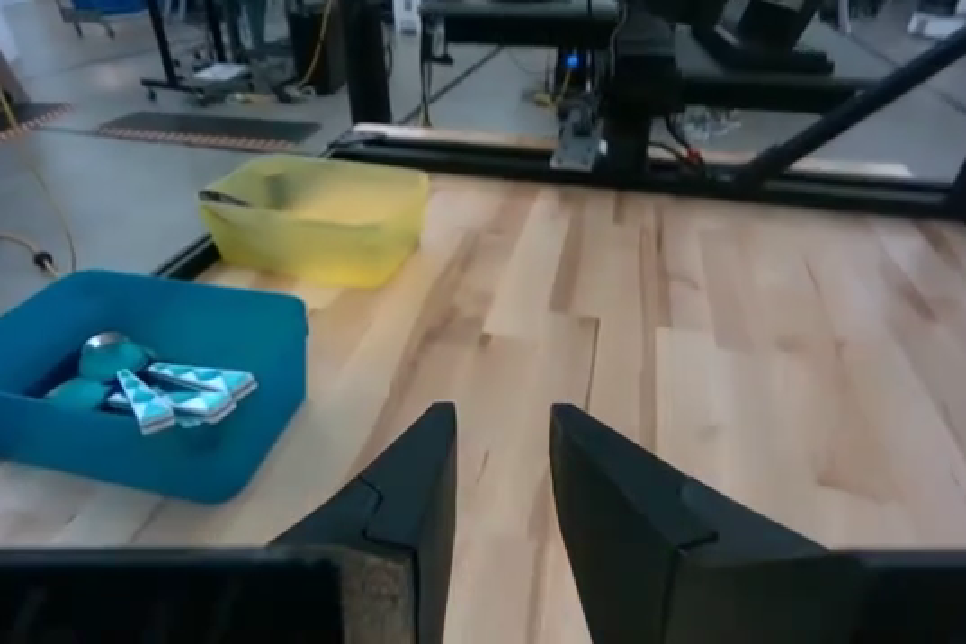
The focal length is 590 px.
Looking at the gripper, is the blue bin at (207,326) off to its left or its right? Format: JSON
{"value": "left"}
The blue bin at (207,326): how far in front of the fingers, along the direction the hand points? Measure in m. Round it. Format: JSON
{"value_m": 0.28}
